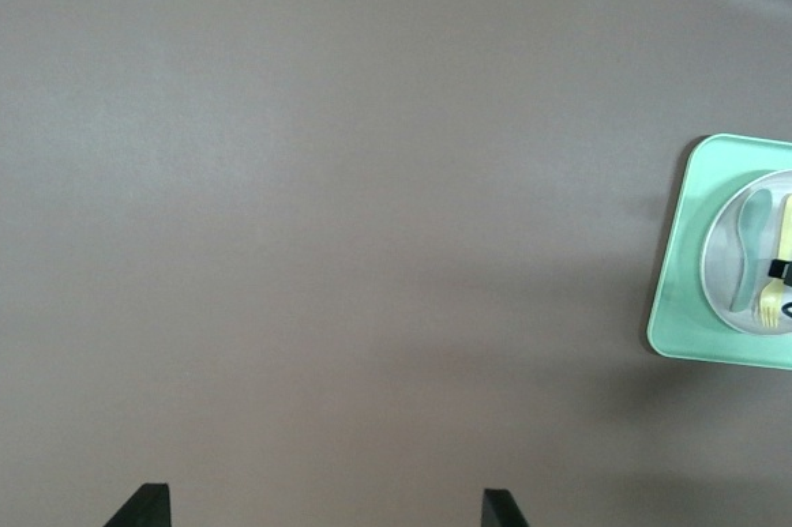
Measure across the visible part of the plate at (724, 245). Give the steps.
Actual size ≈ 17.5 cm
Edge pixels: (746, 185), (746, 332)
Size in the image = 332 − 185 = 147 px
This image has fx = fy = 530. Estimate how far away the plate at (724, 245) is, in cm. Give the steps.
Depth = focal length × actual size ÷ size in the image = 530 × 17.5 ÷ 147 = 63.1 cm
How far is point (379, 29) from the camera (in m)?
0.567
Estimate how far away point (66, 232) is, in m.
0.595
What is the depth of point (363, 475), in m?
0.676
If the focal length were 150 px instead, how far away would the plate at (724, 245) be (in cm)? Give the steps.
Depth = focal length × actual size ÷ size in the image = 150 × 17.5 ÷ 147 = 17.9 cm
